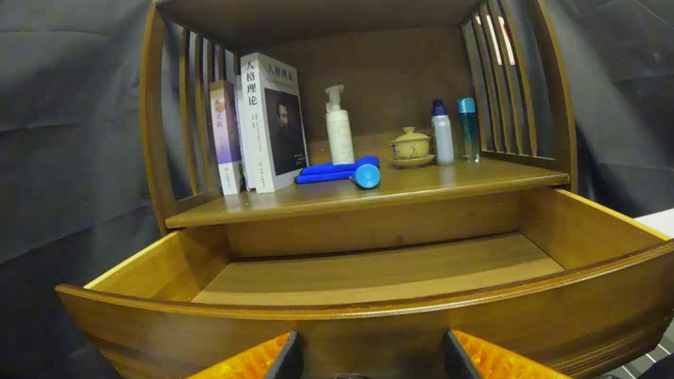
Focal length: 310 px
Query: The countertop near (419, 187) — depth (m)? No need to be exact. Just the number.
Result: 0.35
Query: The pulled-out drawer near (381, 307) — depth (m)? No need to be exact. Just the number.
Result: 0.14
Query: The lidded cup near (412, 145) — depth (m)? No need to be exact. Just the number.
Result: 0.53
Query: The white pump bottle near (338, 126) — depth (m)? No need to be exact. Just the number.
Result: 0.56
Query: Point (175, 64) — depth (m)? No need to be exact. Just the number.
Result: 0.97
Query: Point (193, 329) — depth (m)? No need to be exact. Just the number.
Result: 0.15
